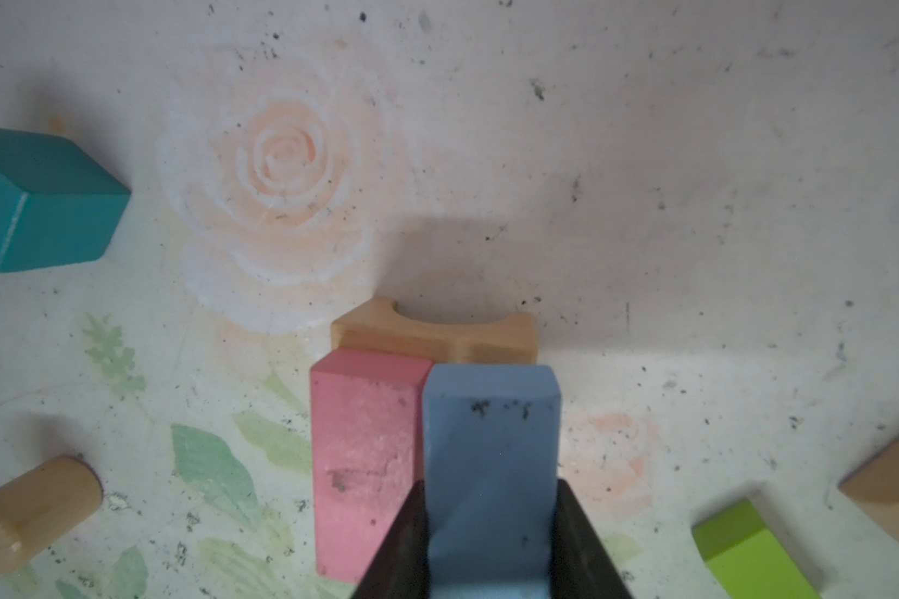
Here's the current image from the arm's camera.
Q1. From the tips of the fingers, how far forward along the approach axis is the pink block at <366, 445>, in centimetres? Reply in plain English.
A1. 0.6 centimetres in the pointing direction.

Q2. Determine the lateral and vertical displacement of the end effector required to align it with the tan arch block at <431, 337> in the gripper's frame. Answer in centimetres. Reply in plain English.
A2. The sideways and vertical offset from the gripper's axis to the tan arch block at <431, 337> is 1.5 centimetres to the left and 3.2 centimetres up.

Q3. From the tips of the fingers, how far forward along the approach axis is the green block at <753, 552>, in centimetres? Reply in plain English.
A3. 1.1 centimetres in the pointing direction.

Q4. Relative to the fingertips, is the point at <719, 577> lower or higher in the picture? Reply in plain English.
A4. The point at <719, 577> is lower in the picture.

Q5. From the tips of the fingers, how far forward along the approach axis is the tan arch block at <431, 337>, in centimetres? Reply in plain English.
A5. 2.4 centimetres in the pointing direction.

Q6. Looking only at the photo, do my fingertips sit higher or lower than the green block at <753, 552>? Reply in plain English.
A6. In the photo, the fingertips appear higher than the green block at <753, 552>.

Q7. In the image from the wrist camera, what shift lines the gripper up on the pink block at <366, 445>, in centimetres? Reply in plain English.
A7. The offset is 3.0 centimetres to the left and 1.3 centimetres up.

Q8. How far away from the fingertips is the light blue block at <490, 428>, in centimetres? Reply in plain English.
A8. About 3.1 centimetres.

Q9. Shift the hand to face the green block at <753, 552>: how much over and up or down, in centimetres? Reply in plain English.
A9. 9.1 centimetres to the right and 4.2 centimetres down.

